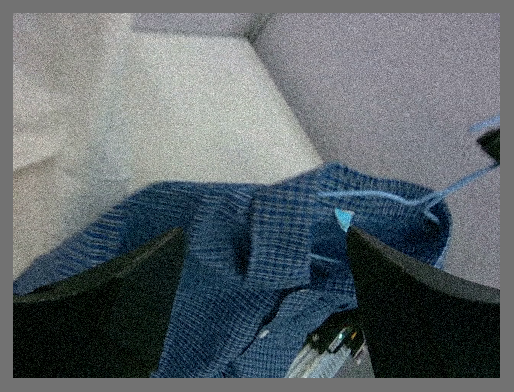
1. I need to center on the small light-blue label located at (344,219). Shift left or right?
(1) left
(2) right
2
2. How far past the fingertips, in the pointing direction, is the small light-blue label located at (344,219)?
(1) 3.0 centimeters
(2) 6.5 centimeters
2
